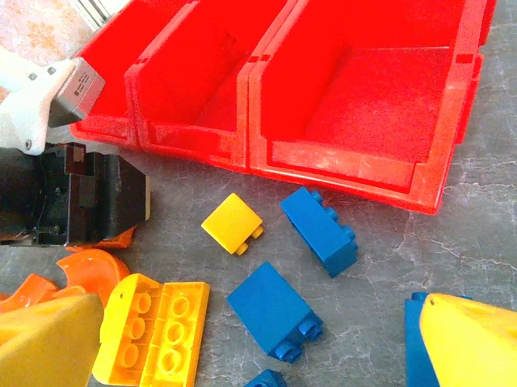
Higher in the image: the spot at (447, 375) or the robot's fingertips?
the robot's fingertips
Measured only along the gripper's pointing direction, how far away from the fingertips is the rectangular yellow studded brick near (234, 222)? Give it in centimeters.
about 11.5 cm
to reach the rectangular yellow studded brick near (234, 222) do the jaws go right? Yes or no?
no
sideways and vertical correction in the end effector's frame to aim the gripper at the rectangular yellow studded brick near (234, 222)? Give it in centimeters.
left by 1.9 cm, down by 4.1 cm
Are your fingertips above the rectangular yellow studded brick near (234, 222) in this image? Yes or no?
no
